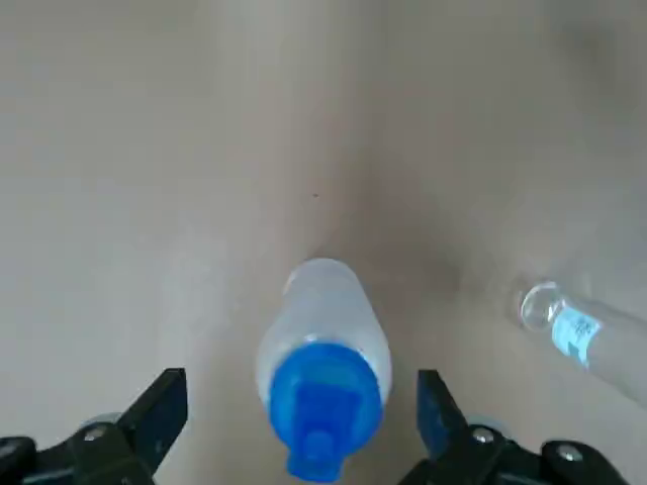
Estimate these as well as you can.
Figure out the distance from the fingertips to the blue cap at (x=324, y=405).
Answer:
roughly 0.014 m
